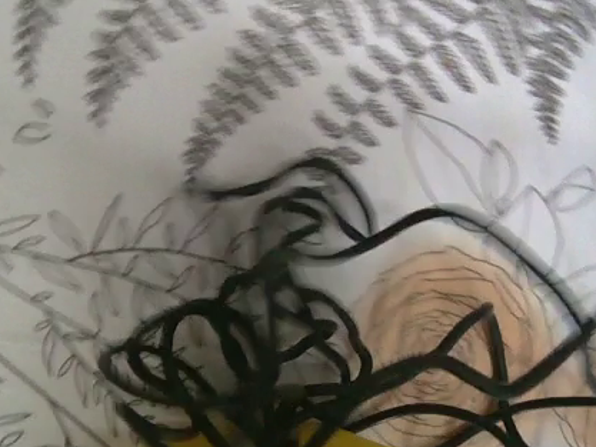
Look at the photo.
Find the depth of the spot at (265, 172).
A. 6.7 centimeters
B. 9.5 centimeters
B

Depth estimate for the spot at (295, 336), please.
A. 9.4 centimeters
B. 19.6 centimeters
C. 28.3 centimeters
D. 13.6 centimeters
A

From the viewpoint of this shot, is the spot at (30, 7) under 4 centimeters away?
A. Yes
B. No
B

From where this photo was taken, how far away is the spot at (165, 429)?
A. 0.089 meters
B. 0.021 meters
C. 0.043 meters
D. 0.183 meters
A

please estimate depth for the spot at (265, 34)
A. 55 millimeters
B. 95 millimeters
B

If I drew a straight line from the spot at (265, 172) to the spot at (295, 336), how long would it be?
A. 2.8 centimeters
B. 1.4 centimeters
A

